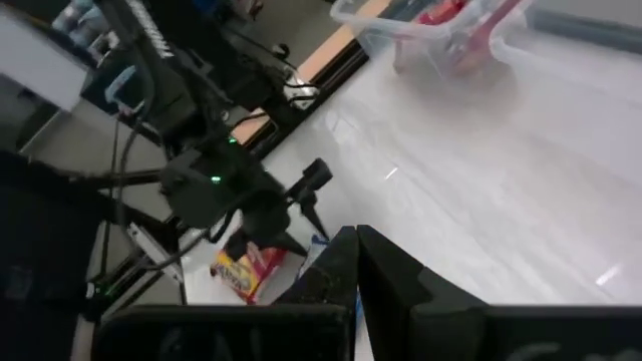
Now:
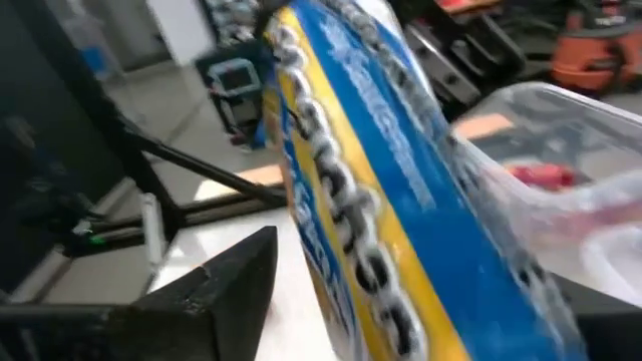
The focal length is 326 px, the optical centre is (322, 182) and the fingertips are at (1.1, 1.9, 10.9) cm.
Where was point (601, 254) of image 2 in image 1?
[500, 41]
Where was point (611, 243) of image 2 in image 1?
[504, 30]
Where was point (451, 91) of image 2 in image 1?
out of view
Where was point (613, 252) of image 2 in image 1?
[509, 36]
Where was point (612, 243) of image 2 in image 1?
[505, 30]
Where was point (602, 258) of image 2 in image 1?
[502, 44]
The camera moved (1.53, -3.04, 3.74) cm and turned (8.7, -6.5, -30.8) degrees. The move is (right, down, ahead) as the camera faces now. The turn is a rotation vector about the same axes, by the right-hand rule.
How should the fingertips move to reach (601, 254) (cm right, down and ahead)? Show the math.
In image 1: (500, 41)
Lens distortion: small
Corrected for the turn = (500, 41) rotated by (-8.7, 6.5, 30.8) degrees = (581, 209)
Disparity in y = 209 - 254 = -45 px
Pixels from centre = 209 - 182 = 27 px
Depth = (focal length × move down - pixels from centre × move ahead) / disparity = (326 × (-3.04) - 27 × 3.74) / (-45) = (-991.04 - 100.98) / (-45) = -1092.02 / (-45) = 24.3 cm
Right of the camera ≈ 21.1 cm
Down from the camera ≈ 5.4 cm
Offset = (right, down, depth) - fingertips = (21.1, 5.4, 24.3) - (1.1, 1.9, 10.9) = (20.0, 3.5, 13.4) cm
Is that point where the fingertips would close? no
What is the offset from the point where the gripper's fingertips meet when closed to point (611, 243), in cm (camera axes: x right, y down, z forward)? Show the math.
In image 1: (504, 30)
Lens distortion: small
Corrected for the turn = (504, 30) rotated by (-8.7, 6.5, 30.8) degrees = (590, 202)
Disparity in y = 202 - 243 = -41 px
Pixels from centre = 202 - 182 = 20 px
Depth = (focal length × move down - pixels from centre × move ahead) / disparity = (326 × (-3.04) - 20 × 3.74) / (-41) = (-991.04 - 74.8) / (-41) = -1065.84 / (-41) = 26.0 cm
Right of the camera ≈ 23.4 cm
Down from the camera ≈ 4.9 cm
Offset = (right, down, depth) - fingertips = (23.4, 4.9, 26.0) - (1.1, 1.9, 10.9) = (22.3, 3.0, 15.1) cm
Is that point where the fingertips would close? no
